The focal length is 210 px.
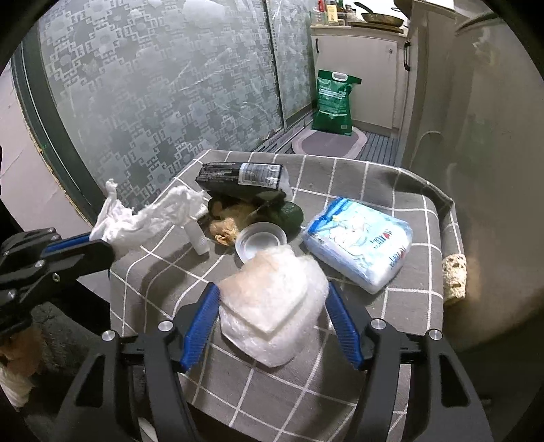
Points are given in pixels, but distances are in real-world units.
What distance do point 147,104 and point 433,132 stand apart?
0.71m

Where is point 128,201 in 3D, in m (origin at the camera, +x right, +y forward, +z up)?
(-0.404, 0.485, 0.078)

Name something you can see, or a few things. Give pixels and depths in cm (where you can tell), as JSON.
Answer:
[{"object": "bubble-wrap packet", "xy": [272, 309], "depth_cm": 9.8}, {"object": "small white bottle", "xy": [199, 241], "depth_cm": 16.1}, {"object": "black package", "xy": [241, 178], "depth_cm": 15.6}, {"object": "blue tissue pack", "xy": [357, 244], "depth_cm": 13.2}, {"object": "clear plastic cup", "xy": [259, 242]}]

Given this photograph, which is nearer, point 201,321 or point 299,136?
point 201,321

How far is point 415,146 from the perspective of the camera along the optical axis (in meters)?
0.37

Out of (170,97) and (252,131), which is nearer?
(170,97)

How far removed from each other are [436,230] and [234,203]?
0.18 metres

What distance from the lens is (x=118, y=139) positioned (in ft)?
1.28

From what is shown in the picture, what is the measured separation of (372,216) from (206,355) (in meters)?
0.15

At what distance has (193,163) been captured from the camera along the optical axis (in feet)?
0.76

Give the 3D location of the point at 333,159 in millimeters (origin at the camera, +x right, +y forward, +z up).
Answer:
(61, 193, 69)

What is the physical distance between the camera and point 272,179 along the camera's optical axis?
15.1cm

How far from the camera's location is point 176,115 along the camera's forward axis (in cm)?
51.2

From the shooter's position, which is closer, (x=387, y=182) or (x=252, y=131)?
(x=387, y=182)

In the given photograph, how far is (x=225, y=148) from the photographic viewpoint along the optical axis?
0.75 meters

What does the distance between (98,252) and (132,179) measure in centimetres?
51.0

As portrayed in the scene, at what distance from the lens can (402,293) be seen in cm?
11.5

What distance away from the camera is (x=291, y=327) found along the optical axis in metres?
0.10
